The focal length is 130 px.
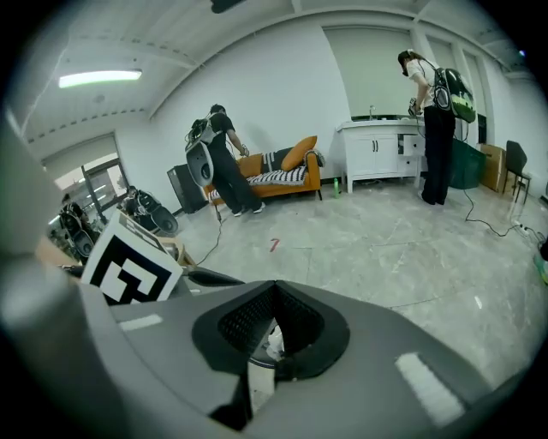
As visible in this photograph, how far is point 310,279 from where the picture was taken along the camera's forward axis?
623 mm

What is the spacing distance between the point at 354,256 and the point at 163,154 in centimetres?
399.3

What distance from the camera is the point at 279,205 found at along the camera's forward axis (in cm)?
158.3

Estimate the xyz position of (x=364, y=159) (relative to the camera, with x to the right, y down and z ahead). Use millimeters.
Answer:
(935, -622, 1131)

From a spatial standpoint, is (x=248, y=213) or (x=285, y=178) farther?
(x=248, y=213)

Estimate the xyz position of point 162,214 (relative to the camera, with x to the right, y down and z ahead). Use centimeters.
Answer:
(-166.8, -6.3, 154.3)

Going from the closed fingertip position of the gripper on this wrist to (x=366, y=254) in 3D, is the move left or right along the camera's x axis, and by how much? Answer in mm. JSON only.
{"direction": "right", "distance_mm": 528}

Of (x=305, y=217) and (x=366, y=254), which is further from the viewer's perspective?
(x=305, y=217)

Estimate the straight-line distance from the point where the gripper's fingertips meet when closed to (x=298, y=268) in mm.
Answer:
655

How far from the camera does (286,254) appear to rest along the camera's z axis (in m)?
0.83

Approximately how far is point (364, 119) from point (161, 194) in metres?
4.17

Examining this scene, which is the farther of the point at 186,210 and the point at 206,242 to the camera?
the point at 186,210

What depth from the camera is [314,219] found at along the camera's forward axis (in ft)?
3.58

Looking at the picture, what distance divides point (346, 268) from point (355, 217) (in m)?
0.53

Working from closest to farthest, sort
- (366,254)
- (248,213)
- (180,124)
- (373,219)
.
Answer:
(366,254) < (373,219) < (248,213) < (180,124)

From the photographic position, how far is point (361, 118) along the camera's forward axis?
1.28 metres

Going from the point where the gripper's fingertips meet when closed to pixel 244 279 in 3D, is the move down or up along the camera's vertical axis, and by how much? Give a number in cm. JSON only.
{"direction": "down", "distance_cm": 31.3}

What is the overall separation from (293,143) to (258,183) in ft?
2.68

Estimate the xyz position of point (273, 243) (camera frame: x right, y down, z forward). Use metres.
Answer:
(-0.014, 0.188, 0.964)

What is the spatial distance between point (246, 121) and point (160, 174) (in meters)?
2.46

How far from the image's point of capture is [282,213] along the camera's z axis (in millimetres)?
1365

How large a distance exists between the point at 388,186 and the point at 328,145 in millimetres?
932

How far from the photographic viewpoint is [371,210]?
3.159 ft

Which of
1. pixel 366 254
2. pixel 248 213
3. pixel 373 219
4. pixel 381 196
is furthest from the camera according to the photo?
pixel 248 213

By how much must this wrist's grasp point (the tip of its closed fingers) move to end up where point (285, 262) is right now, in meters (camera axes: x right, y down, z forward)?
(0.069, 0.216, 0.662)

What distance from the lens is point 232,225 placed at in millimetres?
1431

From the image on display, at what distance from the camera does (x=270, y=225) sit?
47.55 inches
